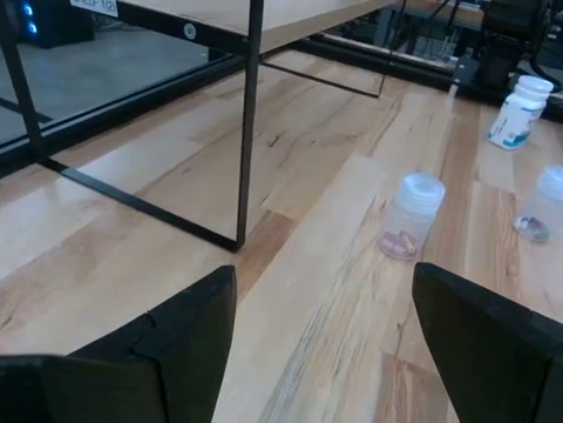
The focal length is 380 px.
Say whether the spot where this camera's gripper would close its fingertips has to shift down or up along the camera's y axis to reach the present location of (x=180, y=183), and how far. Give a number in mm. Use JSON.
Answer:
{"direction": "up", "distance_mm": 45}

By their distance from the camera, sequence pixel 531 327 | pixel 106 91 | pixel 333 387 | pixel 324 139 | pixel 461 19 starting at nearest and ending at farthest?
pixel 531 327
pixel 333 387
pixel 324 139
pixel 461 19
pixel 106 91

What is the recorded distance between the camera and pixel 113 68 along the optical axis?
2.770 meters

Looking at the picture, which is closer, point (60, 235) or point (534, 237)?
point (60, 235)

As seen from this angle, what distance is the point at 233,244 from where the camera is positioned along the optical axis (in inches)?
11.08

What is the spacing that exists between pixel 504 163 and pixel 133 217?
0.424 m

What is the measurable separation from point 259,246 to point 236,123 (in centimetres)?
20.8

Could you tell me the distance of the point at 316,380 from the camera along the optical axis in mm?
207

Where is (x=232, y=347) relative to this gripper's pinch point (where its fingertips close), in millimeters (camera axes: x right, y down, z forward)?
(-40, 57, 107)

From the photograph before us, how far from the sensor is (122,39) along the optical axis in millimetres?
3358

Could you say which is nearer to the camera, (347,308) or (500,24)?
(347,308)

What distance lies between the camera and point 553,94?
62.0cm

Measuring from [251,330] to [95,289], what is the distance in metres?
0.100

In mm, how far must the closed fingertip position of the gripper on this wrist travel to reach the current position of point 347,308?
150

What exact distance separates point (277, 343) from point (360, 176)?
216 mm

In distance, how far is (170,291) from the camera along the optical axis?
24.2 cm

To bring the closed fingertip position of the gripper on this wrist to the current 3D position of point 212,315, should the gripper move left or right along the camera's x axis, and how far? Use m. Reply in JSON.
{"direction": "left", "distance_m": 0.027}

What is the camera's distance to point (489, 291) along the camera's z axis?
8.3cm

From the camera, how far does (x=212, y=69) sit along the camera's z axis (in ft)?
1.784

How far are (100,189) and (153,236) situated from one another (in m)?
0.076

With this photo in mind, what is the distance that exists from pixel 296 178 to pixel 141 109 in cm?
20.2

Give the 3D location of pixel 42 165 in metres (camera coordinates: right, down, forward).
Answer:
(-0.207, -0.040, 0.332)

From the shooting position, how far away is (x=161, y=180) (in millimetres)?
338

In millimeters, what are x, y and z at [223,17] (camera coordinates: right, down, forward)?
(-33, -109, 214)

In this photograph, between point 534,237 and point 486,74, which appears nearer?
point 534,237

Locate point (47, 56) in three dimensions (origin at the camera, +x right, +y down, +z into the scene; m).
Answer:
(-1.701, -1.120, 2.784)

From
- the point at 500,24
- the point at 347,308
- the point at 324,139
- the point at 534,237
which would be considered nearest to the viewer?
the point at 347,308
